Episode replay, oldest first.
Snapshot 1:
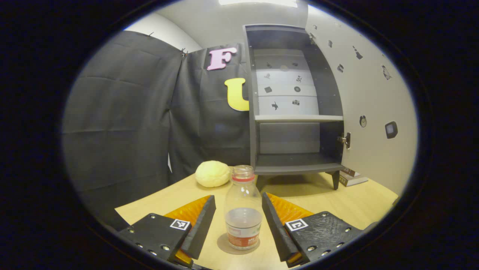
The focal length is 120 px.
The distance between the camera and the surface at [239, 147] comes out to 184 mm.
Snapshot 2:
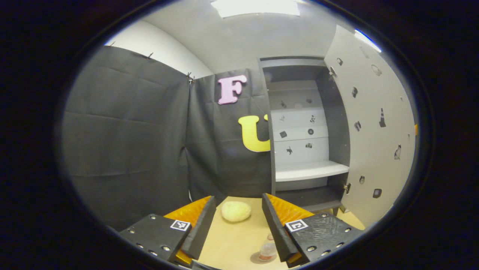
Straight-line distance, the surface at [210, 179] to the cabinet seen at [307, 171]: 165 mm.
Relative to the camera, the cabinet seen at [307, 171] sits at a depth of 110 mm.
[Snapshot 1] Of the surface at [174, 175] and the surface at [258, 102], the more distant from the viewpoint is the surface at [174, 175].
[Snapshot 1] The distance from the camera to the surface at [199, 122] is 190 mm.
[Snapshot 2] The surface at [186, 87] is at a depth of 230 mm.
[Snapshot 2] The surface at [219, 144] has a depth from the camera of 204 mm.
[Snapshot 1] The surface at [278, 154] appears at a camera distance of 144 mm.
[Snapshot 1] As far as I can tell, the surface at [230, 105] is 182 mm from the camera.
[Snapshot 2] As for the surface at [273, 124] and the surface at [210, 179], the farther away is the surface at [210, 179].
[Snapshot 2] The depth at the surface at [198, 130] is 212 mm.
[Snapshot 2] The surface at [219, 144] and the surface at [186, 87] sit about 167 mm from each other.
